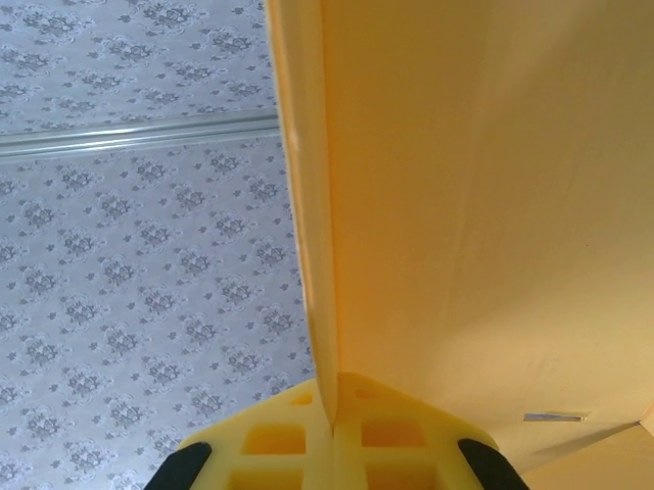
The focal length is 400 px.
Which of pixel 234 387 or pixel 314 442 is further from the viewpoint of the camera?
pixel 234 387

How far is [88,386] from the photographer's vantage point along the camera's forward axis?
0.63 meters

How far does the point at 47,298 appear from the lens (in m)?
0.66

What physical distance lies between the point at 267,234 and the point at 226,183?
118 mm

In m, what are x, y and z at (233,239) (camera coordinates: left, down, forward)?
(0.163, -0.010, 0.686)

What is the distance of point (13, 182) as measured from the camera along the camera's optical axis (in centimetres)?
68.7

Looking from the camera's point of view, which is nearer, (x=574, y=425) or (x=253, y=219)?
(x=574, y=425)

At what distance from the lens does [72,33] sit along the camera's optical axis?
1.532 feet

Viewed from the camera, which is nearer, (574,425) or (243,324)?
(574,425)

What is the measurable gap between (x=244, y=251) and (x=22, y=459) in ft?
1.52

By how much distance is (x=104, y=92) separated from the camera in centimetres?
58.9

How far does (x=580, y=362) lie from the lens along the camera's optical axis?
4.79 inches

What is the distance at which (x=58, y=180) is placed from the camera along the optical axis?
0.69 metres

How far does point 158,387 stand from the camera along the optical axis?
64.1cm

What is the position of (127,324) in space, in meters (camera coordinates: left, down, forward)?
(0.332, 0.130, 0.655)

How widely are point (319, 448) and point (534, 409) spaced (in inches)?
4.03

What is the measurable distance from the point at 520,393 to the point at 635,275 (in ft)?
0.17
